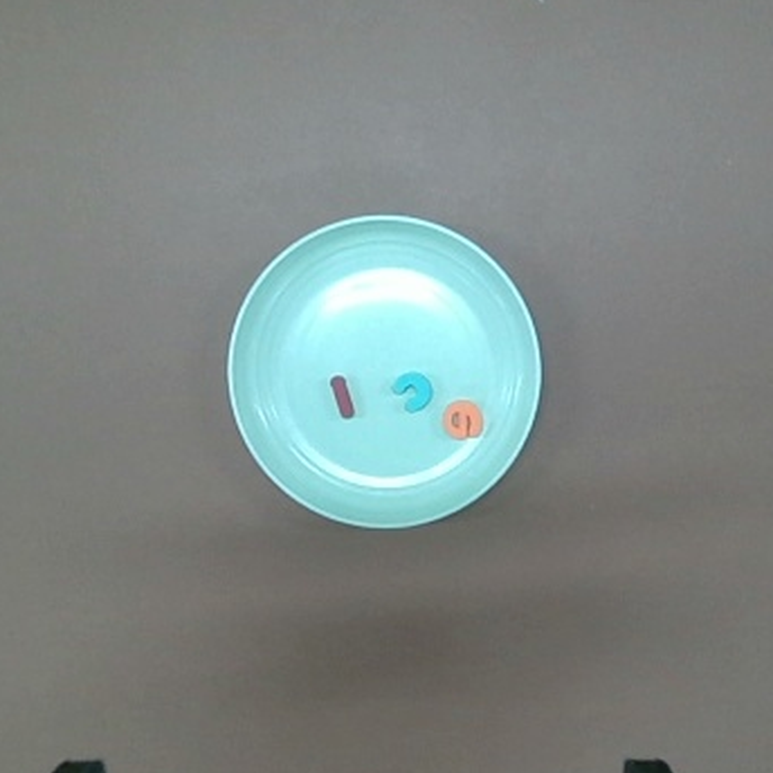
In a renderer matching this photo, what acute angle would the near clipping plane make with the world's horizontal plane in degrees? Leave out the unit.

5

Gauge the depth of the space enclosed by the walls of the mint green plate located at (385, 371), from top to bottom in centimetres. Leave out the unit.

1.6

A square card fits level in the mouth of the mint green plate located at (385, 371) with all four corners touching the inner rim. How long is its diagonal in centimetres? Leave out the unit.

18.6

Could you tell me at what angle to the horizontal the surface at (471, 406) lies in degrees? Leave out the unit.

4

